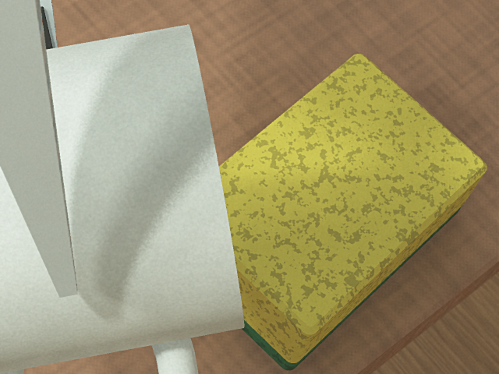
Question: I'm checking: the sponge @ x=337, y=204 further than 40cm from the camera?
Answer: Yes.

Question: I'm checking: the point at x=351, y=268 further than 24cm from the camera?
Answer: Yes.

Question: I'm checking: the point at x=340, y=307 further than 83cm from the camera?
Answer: No.

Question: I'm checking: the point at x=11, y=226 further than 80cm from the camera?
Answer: No.

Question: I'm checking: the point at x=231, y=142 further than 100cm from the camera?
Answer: No.

